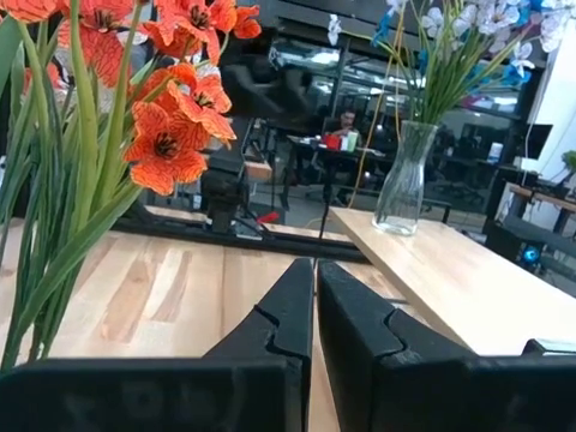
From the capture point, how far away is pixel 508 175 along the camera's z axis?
351.5 cm

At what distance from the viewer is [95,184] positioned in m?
0.154

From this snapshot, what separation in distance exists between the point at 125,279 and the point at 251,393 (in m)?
0.571

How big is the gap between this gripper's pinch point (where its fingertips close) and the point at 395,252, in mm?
350

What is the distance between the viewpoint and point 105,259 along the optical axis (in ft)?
1.945

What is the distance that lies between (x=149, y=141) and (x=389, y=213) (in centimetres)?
42.0

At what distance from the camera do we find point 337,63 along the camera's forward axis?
4.055 metres

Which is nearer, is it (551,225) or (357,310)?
(357,310)

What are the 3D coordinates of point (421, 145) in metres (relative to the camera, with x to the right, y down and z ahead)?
(0.167, -0.088, 0.488)

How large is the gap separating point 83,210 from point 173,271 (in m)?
0.467

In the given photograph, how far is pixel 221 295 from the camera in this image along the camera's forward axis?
0.562m

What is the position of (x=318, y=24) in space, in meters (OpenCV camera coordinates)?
(0.310, -1.939, 3.932)

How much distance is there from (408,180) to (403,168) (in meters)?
0.017

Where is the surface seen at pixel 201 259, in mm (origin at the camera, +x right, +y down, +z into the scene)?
(-148, 74, 666)

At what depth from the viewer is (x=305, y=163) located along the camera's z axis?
4.071 meters

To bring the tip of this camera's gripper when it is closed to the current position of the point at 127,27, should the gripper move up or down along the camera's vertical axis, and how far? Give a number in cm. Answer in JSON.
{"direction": "up", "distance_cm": 8.6}

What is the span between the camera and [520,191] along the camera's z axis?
334.9cm

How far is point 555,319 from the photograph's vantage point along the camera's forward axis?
344mm

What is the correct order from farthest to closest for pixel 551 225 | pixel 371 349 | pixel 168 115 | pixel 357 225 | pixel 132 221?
pixel 551 225, pixel 132 221, pixel 357 225, pixel 168 115, pixel 371 349

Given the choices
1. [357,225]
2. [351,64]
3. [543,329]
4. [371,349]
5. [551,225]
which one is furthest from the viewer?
[351,64]

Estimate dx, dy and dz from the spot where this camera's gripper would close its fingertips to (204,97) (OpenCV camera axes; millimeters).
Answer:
(-42, -63, 42)

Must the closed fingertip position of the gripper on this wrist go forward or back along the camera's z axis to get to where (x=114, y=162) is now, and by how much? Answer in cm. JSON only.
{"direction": "forward", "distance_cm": 4.3}

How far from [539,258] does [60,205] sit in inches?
156.41

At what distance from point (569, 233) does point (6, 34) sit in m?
3.994

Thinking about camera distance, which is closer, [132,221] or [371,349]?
[371,349]

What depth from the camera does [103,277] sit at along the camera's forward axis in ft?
1.775

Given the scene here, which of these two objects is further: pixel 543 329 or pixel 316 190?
pixel 316 190
